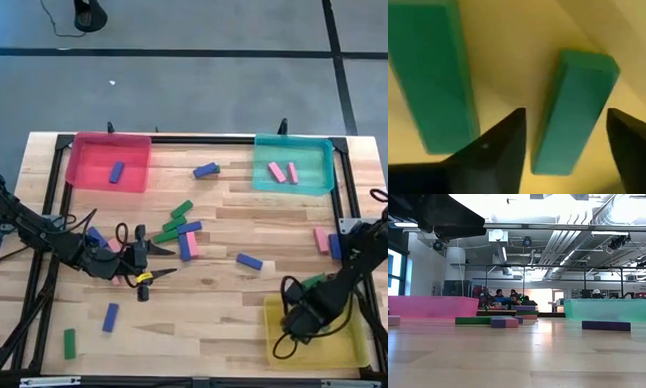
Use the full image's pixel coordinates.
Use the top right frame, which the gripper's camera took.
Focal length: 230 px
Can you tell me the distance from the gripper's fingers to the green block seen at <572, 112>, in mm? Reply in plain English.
The green block seen at <572, 112> sits 2mm from the gripper's fingertips.
